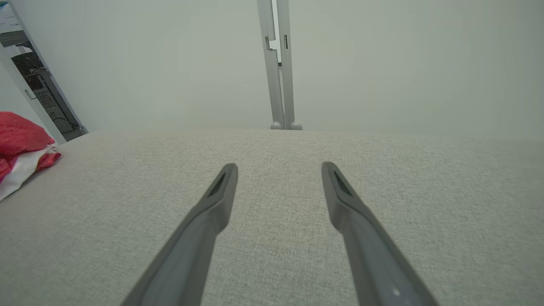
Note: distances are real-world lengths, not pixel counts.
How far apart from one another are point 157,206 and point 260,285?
0.508 ft

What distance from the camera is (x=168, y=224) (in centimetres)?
22.0

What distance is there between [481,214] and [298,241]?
17.6 centimetres

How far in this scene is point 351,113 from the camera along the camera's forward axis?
64.4 cm

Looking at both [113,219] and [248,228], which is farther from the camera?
[113,219]

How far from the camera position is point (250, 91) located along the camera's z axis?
0.69 m

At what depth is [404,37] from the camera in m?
0.51

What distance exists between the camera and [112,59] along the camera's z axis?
2.483ft

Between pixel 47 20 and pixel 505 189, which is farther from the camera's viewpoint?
pixel 47 20

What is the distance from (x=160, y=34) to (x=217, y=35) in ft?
0.66

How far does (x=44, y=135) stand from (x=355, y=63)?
0.72 meters

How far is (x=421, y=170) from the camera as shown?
251 mm

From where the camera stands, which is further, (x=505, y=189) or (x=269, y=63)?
(x=269, y=63)

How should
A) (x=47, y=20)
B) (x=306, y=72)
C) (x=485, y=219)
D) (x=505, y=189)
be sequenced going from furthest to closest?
(x=47, y=20) > (x=306, y=72) > (x=505, y=189) > (x=485, y=219)

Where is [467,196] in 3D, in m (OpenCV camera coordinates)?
(0.203, 0.046, 0.211)

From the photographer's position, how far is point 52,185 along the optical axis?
31.4cm

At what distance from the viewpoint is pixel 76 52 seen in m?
0.78

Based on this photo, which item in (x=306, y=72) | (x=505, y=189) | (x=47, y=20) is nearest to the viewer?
(x=505, y=189)

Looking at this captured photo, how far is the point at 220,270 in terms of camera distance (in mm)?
173

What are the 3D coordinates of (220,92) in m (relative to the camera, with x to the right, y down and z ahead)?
(-0.174, -0.206, 0.718)

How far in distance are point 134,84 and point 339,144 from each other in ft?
2.70

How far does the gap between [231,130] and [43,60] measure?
1.04m

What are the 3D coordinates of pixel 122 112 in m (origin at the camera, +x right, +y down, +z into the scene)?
(-0.641, -0.169, 0.888)
